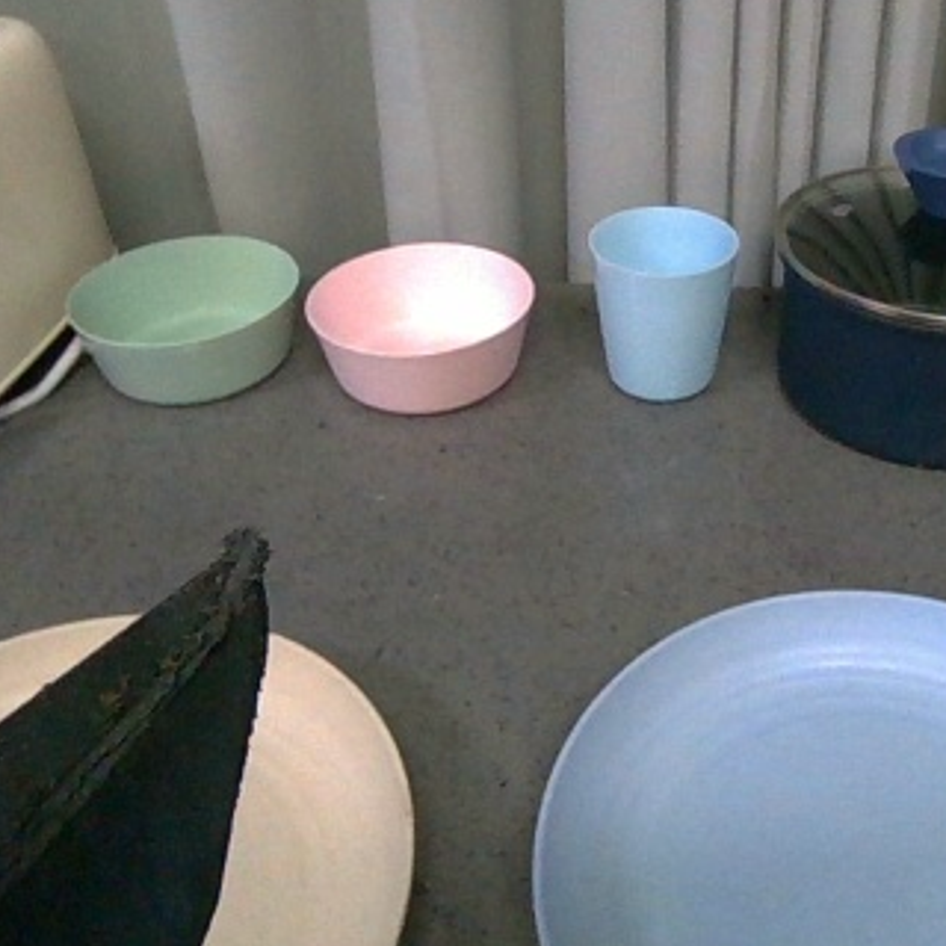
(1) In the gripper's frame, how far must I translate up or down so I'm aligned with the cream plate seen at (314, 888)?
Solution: 260 millimeters down
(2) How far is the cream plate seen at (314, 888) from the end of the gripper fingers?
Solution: approx. 319 millimeters
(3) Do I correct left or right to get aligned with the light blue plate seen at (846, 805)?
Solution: right
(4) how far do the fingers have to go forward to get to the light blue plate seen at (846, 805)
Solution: approx. 187 millimeters
